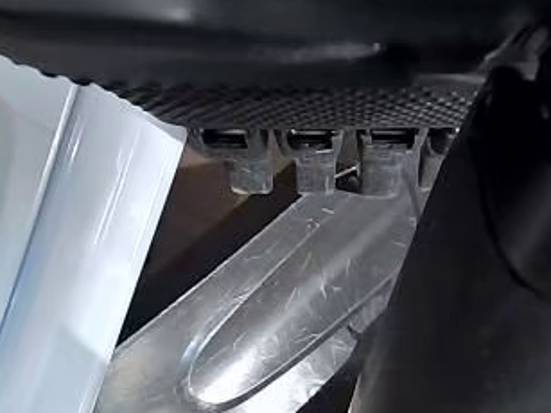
Looking at this photo, what's the depth of pixel (x=501, y=232) (cm)? Reply in plain English.

From the lens, pixel (x=501, y=232) is about 6.2 centimetres away.

What's the camera's distance to pixel (x=295, y=67) (cm)? Reply in plain English.

The camera sees pixel (x=295, y=67) at a depth of 6.6 centimetres.

camera to pixel (x=11, y=404) distance pls
(in cm) Reply in plain English.

The z-distance from the camera to pixel (x=11, y=404) is 20.9 centimetres.

At what distance from the camera does pixel (x=372, y=92) appear (cm)? Reply in plain English.

Along the camera's viewing axis, pixel (x=372, y=92) is 7.8 centimetres out.

